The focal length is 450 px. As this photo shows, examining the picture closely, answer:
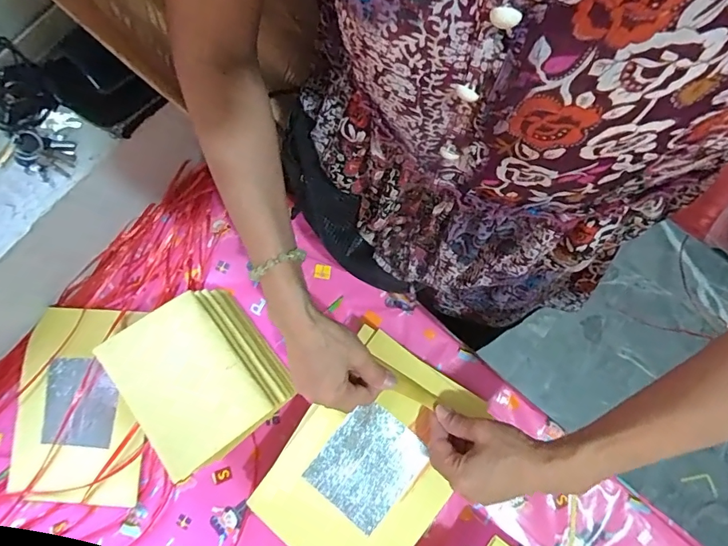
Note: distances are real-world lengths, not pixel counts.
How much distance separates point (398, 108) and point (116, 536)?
0.60 meters

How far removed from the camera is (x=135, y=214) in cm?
60.5

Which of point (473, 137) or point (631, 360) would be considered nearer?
point (473, 137)

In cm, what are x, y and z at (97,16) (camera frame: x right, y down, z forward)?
(-20.1, -19.4, 34.4)

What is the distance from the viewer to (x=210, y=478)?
0.55 m

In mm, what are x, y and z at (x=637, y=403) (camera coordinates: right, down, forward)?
(209, 100, 336)

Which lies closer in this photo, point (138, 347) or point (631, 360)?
point (138, 347)

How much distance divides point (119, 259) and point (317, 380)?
365mm

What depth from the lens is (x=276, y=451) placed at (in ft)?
1.81

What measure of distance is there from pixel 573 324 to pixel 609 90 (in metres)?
1.23

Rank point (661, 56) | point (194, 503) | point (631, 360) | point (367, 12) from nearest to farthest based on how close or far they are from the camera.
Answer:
point (661, 56) < point (367, 12) < point (194, 503) < point (631, 360)

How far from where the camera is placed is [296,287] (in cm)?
39.1

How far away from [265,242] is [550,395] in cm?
115.4

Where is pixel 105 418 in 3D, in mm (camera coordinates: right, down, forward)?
(-323, 182, 570)

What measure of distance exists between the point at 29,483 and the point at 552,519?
2.083 feet

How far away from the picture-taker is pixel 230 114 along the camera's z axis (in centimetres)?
34.8

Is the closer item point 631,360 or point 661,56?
point 661,56

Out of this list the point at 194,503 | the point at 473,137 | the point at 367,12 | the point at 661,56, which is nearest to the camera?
the point at 661,56

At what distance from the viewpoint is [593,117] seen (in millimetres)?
191

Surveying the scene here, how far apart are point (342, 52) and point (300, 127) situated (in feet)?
0.41

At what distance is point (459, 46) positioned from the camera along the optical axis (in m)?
0.21

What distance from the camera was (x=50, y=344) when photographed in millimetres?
581

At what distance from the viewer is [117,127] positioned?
1.542 ft
